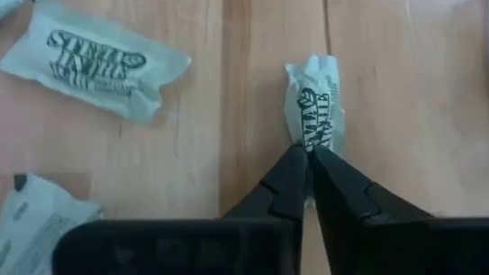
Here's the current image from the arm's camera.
**Image-space vertical direction needed to move the packet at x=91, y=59 onto the pale green paper sachet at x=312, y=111: up or down?**
Down

**Looking at the gripper camera image, is the pale green paper sachet narrower than 9 millimeters? Return a boolean.**
False

**Left or right: which way does the packet travel to reach the pale green paper sachet in this shot?**
Right

